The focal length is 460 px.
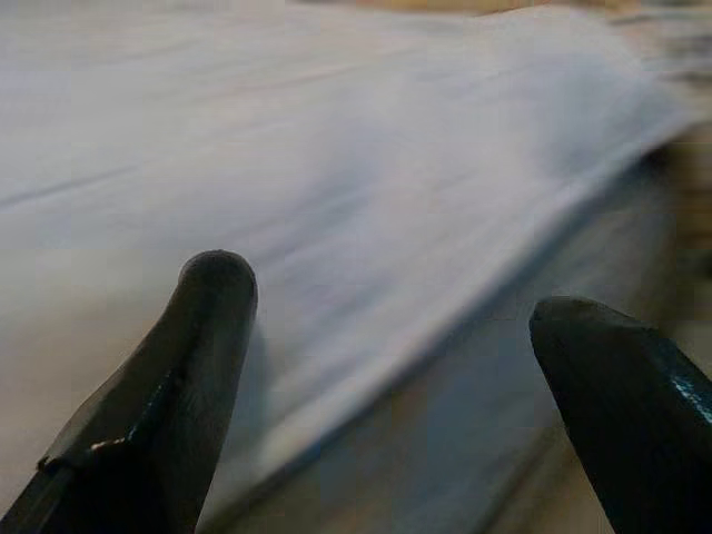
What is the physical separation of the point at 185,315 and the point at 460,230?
12.2cm

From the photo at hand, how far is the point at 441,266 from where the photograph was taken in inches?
6.40

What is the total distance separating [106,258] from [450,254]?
0.11 metres

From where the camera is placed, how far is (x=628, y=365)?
69mm

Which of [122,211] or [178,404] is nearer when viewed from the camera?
[178,404]

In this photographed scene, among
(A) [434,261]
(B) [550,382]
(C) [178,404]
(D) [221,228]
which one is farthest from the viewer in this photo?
(A) [434,261]

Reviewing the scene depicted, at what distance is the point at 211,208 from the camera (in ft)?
0.42

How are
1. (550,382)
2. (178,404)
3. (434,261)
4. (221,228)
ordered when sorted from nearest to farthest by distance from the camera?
(178,404), (550,382), (221,228), (434,261)

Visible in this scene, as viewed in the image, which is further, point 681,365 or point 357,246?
point 357,246

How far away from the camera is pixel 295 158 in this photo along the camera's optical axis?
152 millimetres

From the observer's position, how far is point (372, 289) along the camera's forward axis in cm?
14.3

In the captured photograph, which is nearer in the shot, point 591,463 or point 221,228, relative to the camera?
point 591,463

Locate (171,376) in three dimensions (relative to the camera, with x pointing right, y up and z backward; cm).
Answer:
(-2.6, -1.5, -6.4)

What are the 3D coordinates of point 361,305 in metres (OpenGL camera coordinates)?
(0.000, -0.011, -0.139)

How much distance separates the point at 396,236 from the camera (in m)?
0.15

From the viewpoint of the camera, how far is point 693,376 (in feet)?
0.22

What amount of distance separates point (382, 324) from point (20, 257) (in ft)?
0.31

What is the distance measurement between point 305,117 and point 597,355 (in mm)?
133

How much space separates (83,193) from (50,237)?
0.66 inches

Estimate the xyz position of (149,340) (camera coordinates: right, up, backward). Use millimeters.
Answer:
(-33, -11, -71)

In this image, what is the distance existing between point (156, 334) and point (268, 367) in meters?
0.05

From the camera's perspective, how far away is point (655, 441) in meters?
0.07

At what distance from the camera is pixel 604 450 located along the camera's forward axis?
79mm
